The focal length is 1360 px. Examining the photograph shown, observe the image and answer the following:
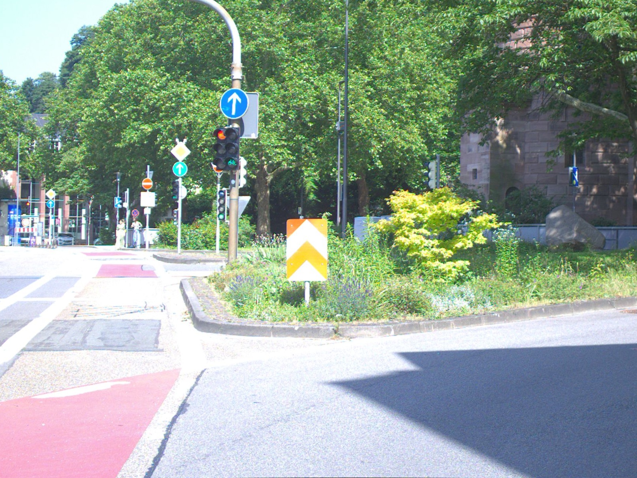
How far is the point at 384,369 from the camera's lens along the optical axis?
42.1 ft

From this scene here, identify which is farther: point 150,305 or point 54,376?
point 150,305

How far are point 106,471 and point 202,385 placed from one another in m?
3.78

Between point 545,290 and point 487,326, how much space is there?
2.40 m

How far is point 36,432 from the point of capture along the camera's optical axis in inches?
369

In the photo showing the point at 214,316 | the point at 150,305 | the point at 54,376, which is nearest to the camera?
the point at 54,376

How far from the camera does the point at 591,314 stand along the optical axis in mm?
18893

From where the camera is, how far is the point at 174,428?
9.61 metres

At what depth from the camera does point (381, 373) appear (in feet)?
41.3

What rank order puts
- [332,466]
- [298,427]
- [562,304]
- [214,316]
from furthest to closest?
1. [562,304]
2. [214,316]
3. [298,427]
4. [332,466]

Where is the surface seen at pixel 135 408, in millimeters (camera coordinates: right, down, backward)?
(-1418, 1304, -10576)

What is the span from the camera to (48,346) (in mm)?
15086

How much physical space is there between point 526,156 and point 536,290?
42545mm

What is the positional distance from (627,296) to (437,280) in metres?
2.82

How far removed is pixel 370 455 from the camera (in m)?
8.52

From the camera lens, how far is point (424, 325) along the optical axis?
16.4m

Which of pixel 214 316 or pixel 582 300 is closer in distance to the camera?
pixel 214 316

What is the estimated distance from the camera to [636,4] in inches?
785

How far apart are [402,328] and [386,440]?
7089 mm

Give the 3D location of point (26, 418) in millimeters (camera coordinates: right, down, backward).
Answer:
(-2140, 1305, -10050)

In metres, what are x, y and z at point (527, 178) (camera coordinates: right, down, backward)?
(9.39, -2.72, -61.20)

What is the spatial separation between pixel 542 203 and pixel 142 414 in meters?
47.0

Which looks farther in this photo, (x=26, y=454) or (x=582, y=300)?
(x=582, y=300)
